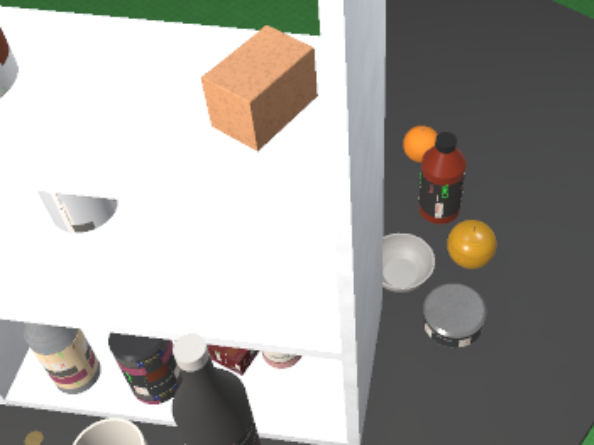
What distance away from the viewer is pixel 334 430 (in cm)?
98.1

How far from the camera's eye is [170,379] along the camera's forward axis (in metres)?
0.993

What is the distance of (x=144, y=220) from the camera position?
910 mm

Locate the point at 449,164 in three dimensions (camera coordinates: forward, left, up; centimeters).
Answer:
(108.4, -21.4, 8.1)

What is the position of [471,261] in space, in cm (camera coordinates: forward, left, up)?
(108.3, -24.4, -5.5)

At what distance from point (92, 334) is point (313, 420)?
32.4cm

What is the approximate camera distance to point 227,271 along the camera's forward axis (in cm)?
85.9

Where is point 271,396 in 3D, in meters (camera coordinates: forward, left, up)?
(1.016, 0.030, -0.219)

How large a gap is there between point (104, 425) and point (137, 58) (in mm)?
435

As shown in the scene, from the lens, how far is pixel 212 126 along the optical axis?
670 mm

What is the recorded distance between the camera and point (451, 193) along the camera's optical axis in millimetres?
1120

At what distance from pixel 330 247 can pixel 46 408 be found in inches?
17.44

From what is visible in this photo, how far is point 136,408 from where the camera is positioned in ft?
3.357

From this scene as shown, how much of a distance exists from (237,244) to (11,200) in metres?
0.273

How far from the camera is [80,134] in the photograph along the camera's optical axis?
677 millimetres

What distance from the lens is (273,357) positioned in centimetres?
101.7
